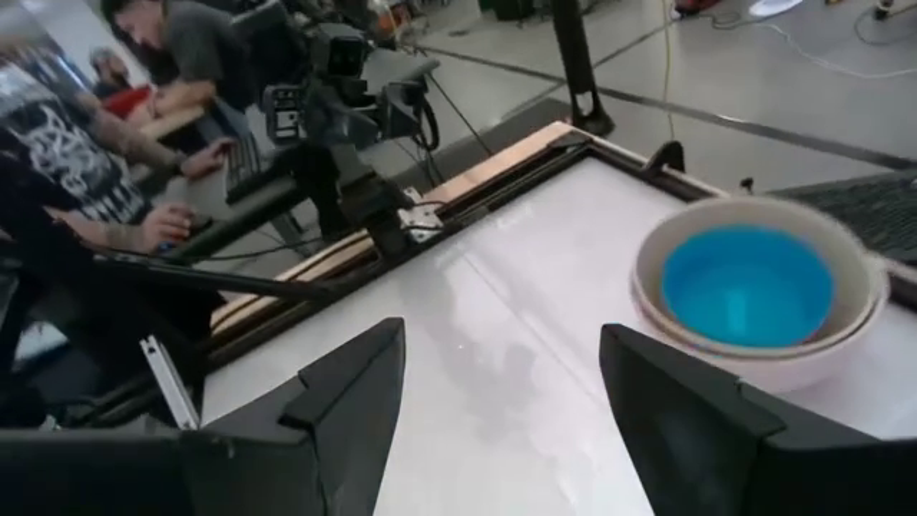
Depth-wise, along the approach, the bright blue bowl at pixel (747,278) lies in front of the fingers by 30.2 cm.
To grasp the bright blue bowl, the jaws have to slide right.
